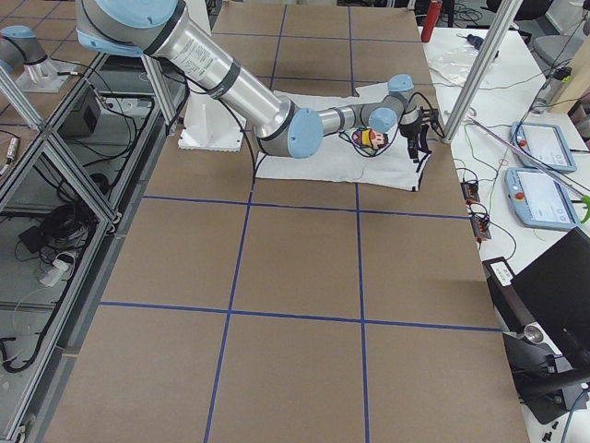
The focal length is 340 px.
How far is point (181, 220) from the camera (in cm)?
121.6
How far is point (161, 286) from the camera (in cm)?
106.7
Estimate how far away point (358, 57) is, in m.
1.821
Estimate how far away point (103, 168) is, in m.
2.325
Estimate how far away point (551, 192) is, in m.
1.405
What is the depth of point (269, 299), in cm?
104.6
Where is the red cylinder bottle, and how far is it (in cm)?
(433, 14), 197.5 cm
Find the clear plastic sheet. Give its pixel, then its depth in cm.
(454, 66), 195.8 cm
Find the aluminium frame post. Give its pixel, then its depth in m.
(508, 15), 1.012 m
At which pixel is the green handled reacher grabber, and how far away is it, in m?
(586, 198), 1.290 m
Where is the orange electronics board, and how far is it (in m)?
(471, 193), 1.380 m
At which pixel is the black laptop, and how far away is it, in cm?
(553, 288), 87.8 cm
